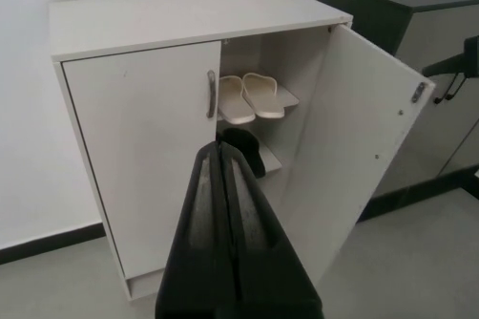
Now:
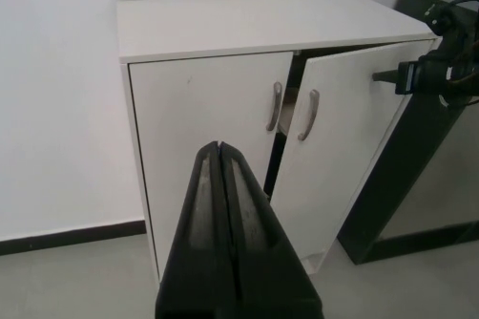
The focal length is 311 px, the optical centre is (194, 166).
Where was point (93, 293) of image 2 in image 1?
[60, 301]
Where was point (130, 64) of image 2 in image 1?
[63, 62]
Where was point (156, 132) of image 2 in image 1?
[99, 128]
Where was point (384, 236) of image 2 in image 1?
hidden
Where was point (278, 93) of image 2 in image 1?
[212, 81]
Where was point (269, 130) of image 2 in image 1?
[209, 117]
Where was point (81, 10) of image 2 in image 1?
[13, 14]
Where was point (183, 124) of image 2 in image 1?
[126, 118]
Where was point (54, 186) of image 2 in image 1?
[7, 197]
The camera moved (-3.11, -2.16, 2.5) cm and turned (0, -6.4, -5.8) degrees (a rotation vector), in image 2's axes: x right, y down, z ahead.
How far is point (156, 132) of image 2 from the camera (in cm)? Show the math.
Same point in image 1: (99, 128)
Lens distortion: small
With the camera's turn undone = (99, 128) rotated by (0, 6.4, 5.8) degrees = (140, 122)
Parallax in x = 140 − 156 = -16 px
Pixels from centre = 140 − 194 = -54 px
Depth = (focal length × move right − pixels from centre × move ahead) ÷ parallax = (311 × (-3.11) − (-54) × 2.5) ÷ (-16) = (-967.21 − (-135)) ÷ (-16) = -832.21 ÷ (-16) = 52.0 cm
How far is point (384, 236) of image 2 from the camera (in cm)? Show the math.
Same point in image 1: hidden, so can't triangulate
Depth ≈ 100.1 cm
